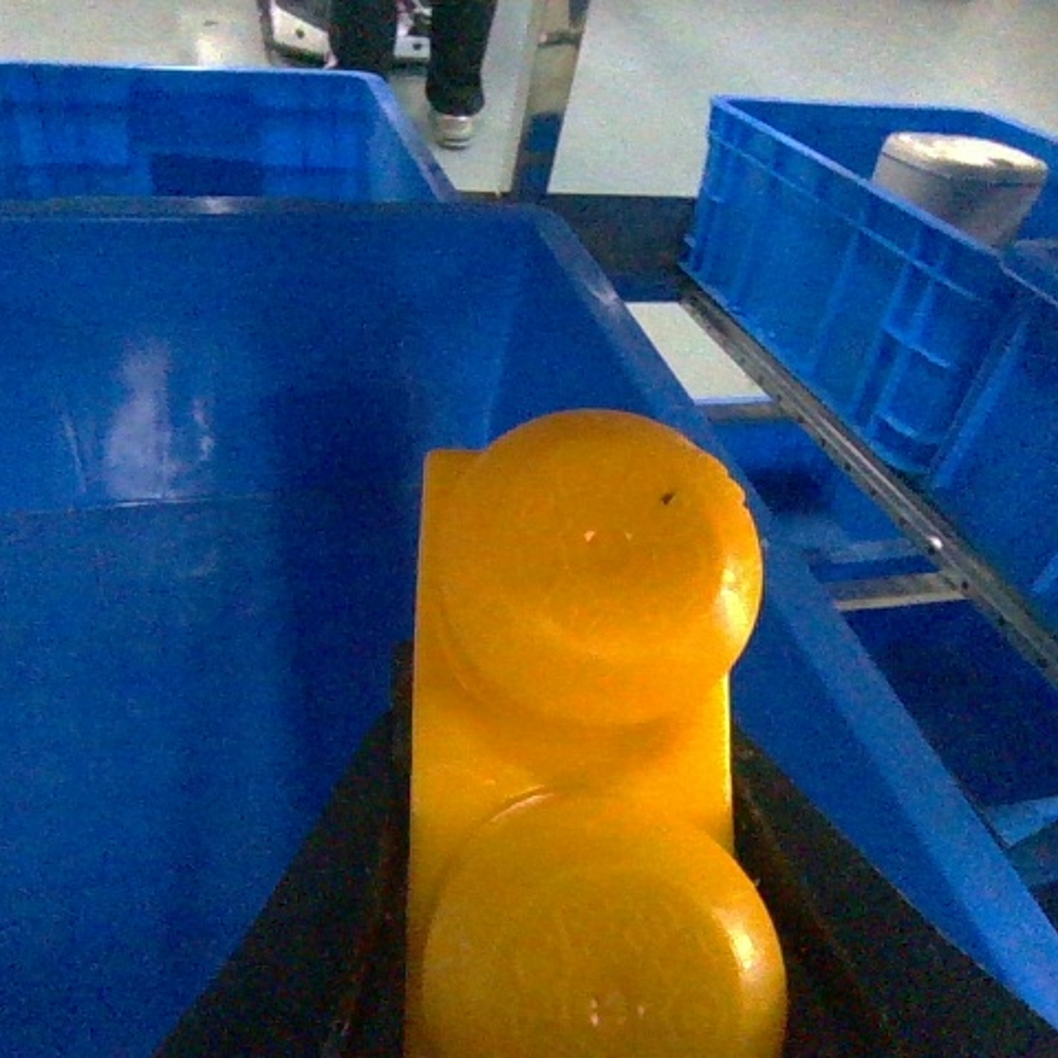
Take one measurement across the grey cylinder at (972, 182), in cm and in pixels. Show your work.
Real size: about 14.1 cm
Opposite edges: (885, 139), (1029, 211)
Size in the image = sqrt((1029 - 885)^2 + (211 - 139)^2) = 161 px
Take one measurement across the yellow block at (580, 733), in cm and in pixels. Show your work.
Real size: about 2.7 cm
Opposite edges: (413, 733), (728, 733)
Size in the image = 728 - 413 = 315 px
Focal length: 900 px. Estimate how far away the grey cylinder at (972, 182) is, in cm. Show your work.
Distance = focal length * real size / size in the image = 900 * 14.1 / 161 = 78.8 cm
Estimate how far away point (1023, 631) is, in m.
0.558
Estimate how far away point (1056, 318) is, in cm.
48.8
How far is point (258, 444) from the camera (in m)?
0.496
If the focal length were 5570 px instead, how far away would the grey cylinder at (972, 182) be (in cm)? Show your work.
Distance = focal length * real size / size in the image = 5570 * 14.1 / 161 = 487.8 cm
